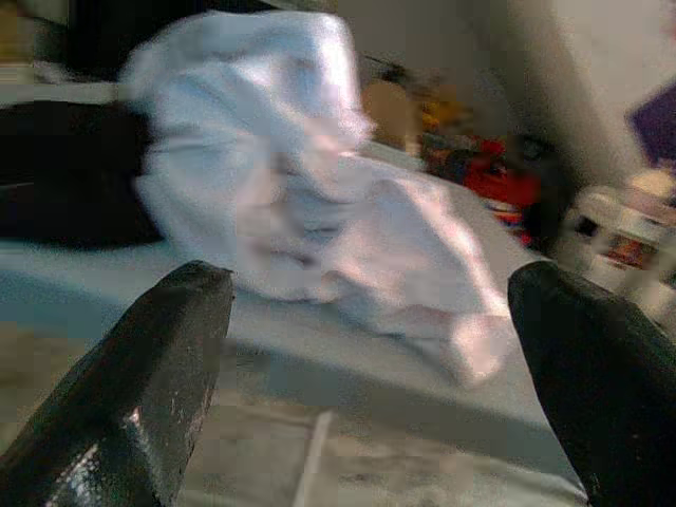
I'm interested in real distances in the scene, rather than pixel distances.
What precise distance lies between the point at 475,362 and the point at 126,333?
0.253 meters

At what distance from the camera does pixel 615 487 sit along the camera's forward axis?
0.216 feet

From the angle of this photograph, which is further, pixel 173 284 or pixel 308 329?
pixel 308 329

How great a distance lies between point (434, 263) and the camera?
0.285m

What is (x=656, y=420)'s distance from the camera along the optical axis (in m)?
0.059

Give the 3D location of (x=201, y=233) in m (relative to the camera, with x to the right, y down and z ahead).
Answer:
(-0.085, -0.009, 0.267)

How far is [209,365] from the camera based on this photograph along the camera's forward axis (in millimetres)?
85

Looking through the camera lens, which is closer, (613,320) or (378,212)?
(613,320)

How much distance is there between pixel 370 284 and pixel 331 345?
0.148ft

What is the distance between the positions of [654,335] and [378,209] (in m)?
0.230

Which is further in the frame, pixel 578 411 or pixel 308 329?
pixel 308 329

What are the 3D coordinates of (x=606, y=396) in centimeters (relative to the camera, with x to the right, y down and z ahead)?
(4.2, 2.3, 6.7)

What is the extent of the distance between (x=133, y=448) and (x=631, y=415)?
7.0cm

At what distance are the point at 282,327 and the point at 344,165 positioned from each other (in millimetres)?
123

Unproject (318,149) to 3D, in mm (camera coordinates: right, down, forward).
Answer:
(-14, -69, 304)

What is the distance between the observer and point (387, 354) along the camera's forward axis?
0.267 metres

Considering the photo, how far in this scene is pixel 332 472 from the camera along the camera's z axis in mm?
1041

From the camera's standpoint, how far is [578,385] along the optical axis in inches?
2.92

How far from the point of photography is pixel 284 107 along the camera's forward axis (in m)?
0.303

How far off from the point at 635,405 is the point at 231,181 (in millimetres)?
243

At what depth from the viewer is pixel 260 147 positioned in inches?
11.24
